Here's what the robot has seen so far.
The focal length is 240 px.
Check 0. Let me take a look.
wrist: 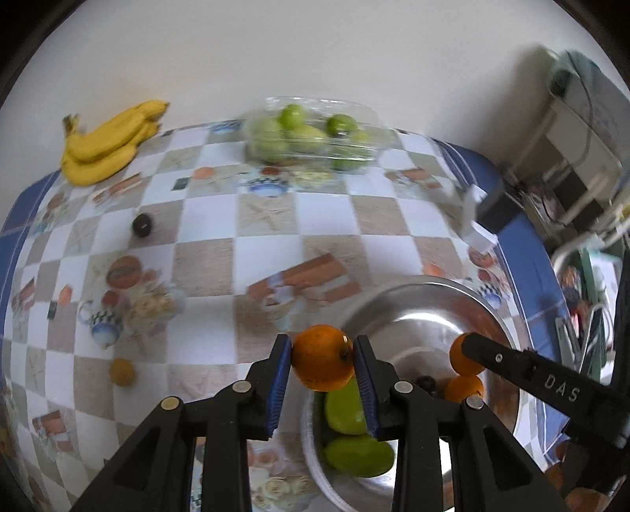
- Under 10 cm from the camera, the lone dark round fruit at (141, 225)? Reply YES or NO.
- NO.
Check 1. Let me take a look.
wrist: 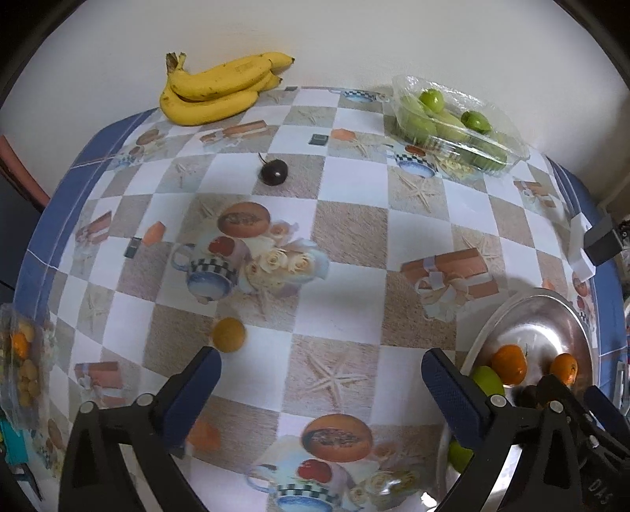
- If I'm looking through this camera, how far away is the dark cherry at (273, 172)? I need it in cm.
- Around 21.4 cm.
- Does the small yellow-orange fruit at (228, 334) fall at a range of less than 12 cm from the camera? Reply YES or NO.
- NO.
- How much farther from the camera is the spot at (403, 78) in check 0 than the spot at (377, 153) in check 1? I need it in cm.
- 5.5 cm.
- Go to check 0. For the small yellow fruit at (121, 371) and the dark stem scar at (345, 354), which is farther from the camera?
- The small yellow fruit.
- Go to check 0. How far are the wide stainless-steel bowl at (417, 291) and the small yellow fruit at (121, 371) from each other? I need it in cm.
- Around 27.8 cm.
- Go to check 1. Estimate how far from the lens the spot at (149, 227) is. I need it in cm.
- Around 21.6 cm.
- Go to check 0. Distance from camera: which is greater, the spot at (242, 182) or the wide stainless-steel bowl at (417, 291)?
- The spot at (242, 182).
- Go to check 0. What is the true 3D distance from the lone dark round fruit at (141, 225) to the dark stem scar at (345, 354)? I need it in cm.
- Around 24.5 cm.
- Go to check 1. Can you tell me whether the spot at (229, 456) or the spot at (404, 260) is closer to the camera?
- The spot at (229, 456).
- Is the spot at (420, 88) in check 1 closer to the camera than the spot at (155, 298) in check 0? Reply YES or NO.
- NO.
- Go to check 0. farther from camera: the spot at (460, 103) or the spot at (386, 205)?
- The spot at (460, 103).
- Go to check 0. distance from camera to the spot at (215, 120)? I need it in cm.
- Around 33.2 cm.
